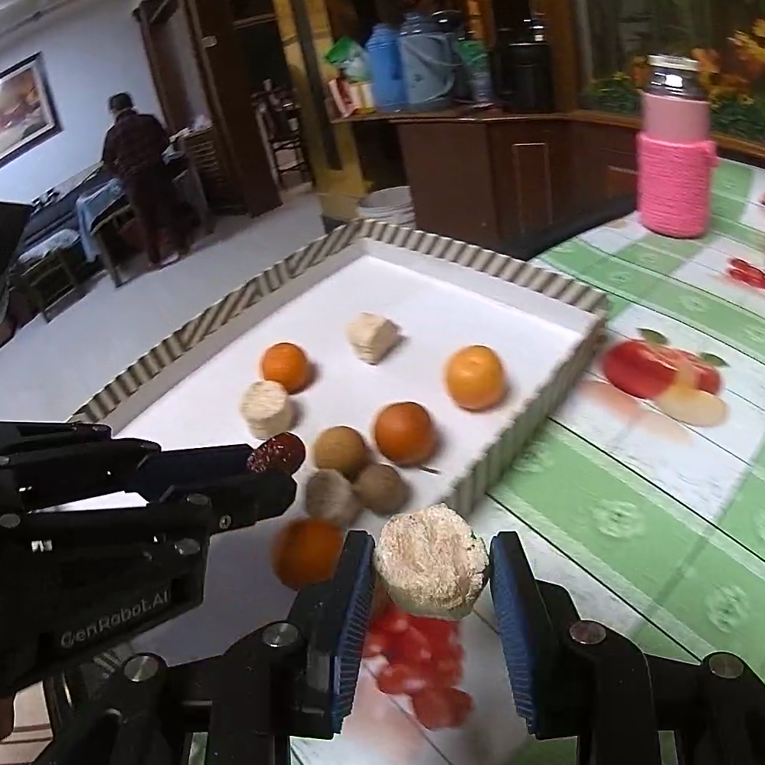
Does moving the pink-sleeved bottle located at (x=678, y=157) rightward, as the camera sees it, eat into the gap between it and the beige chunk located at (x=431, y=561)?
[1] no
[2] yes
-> 1
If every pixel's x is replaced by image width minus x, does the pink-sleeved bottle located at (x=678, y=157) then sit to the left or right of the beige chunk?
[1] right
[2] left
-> 2
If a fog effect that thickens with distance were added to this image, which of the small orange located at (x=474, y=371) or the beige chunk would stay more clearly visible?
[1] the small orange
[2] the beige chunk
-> 2
